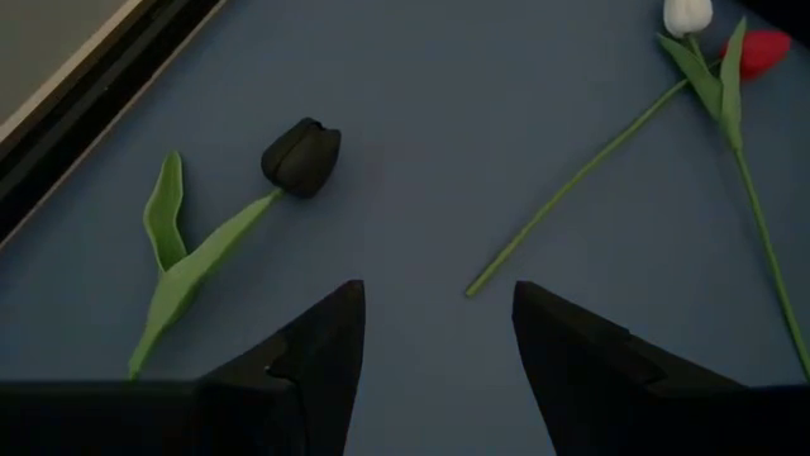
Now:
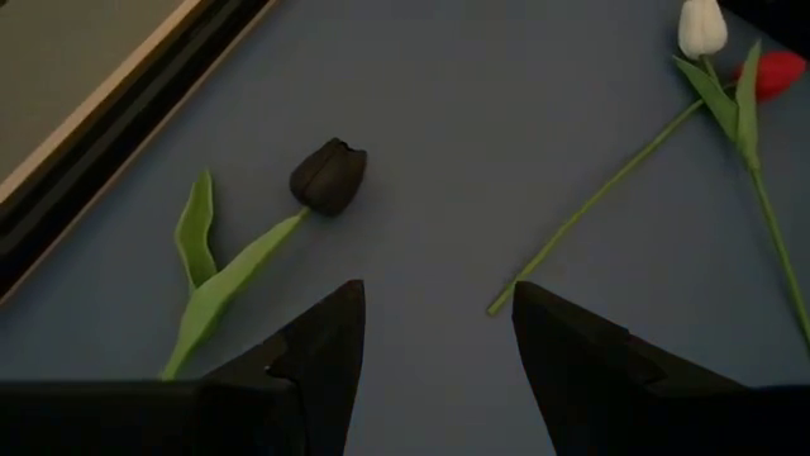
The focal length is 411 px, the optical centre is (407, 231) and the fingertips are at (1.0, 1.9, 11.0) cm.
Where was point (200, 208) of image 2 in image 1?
[169, 190]
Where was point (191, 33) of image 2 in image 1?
[153, 14]
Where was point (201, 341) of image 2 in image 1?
[170, 323]
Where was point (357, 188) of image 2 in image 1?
[332, 168]
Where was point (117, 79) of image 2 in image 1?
[74, 63]
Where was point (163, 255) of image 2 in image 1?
[132, 238]
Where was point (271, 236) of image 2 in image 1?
[241, 218]
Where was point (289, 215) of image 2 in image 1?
[259, 197]
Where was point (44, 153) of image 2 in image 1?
[6, 132]
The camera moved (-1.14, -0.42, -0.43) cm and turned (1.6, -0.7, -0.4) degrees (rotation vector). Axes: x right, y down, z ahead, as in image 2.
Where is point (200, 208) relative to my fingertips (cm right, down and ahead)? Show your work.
In image 1: (169, 190)
Lens distortion: small
With the camera's turn undone = (169, 190) rotated by (-1.6, 0.7, 0.4) degrees = (176, 200)
Shift in x = 176 - 200 = -24 px
Pixels from centre = 176 - 407 = -231 px
Depth = (focal length × move right - pixels from centre × move ahead) / shift = (411 × (-1.14) - (-231) × (-0.43)) / (-24) = (-468.54 - 99.33) / (-24) = -567.87 / (-24) = 23.7 cm
Right of the camera = (x - centre x) × depth / focal length = (200 - 407) × 23.7 / 411 = -11.9 cm
Down from the camera = (y - centre y) × depth / focal length = (208 - 231) × 23.7 / 411 = -1.3 cm
From the fingertips = (right, down, depth) - fingertips = (-11.9, -1.3, 23.7) - (1.0, 1.9, 11.0) = (-12.9, -3.2, 12.7) cm
Between the fingers? no
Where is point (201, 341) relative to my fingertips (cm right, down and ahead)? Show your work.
In image 1: (170, 323)
Lens distortion: small
With the camera's turn undone = (170, 323) rotated by (-1.6, 0.7, 0.4) degrees = (174, 333)
Shift in x = 174 - 201 = -27 px
Pixels from centre = 174 - 407 = -233 px
Depth = (focal length × move right - pixels from centre × move ahead) / shift = (411 × (-1.14) - (-233) × (-0.43)) / (-27) = (-468.54 - 100.19) / (-27) = -568.73 / (-27) = 21.1 cm
Right of the camera = (x - centre x) × depth / focal length = (201 - 407) × 21.1 / 411 = -10.6 cm
Down from the camera = (y - centre y) × depth / focal length = (341 - 231) × 21.1 / 411 = 5.6 cm
From the fingertips = (right, down, depth) - fingertips = (-10.6, 5.6, 21.1) - (1.0, 1.9, 11.0) = (-11.6, 3.7, 10.1) cm
Between the fingers? no
